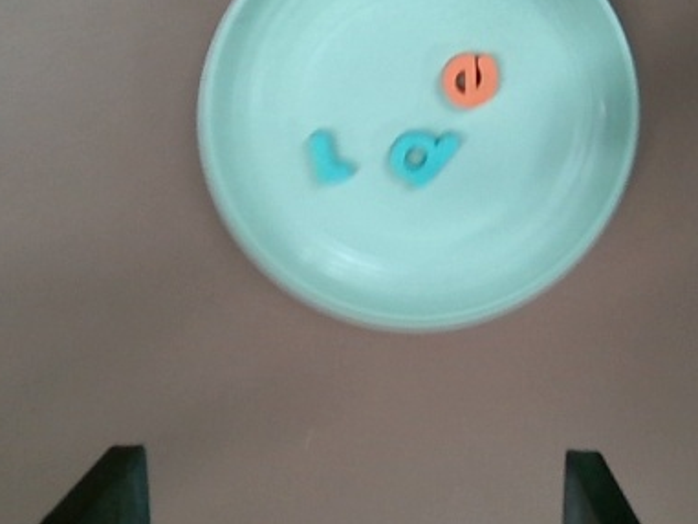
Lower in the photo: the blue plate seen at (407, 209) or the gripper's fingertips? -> The gripper's fingertips are lower in the photo.
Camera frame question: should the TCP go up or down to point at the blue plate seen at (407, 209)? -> Move the hand up.
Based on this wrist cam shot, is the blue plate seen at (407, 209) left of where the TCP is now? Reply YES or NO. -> NO
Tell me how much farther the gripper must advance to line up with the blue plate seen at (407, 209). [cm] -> Still 20.4 cm.
